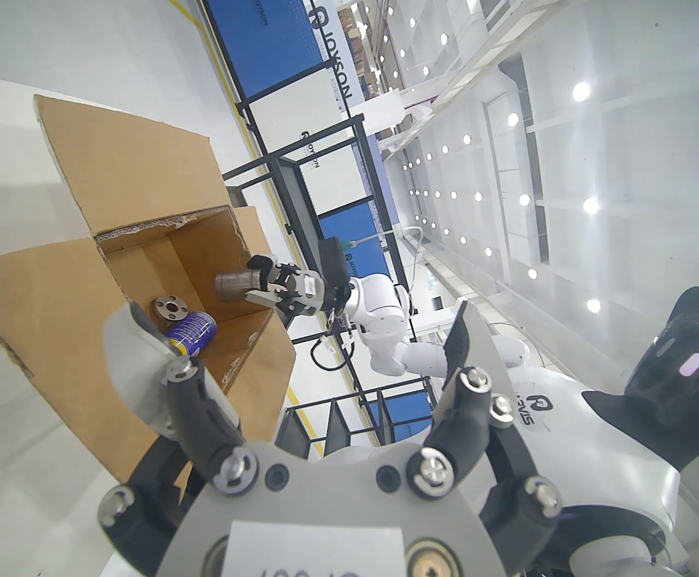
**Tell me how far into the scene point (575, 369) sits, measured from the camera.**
around 4.332 metres

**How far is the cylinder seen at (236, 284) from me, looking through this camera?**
around 0.401 metres

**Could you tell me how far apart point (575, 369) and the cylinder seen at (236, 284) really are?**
around 6.033 metres

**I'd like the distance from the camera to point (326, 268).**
around 0.349 metres

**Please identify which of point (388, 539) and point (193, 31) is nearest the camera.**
point (388, 539)

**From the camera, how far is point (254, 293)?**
around 0.396 metres

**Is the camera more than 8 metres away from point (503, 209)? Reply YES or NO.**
NO

